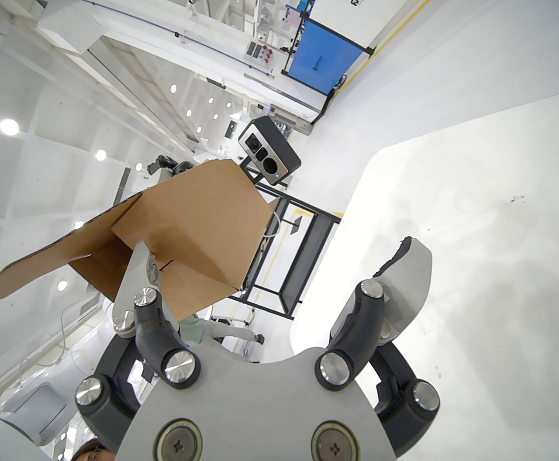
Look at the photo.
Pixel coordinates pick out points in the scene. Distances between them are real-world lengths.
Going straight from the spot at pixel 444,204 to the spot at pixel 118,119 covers 17 feet.
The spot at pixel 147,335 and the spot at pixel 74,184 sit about 15 feet from each other.
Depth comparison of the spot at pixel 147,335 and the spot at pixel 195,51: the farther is the spot at pixel 195,51.
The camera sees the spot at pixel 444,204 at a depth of 1 foot.
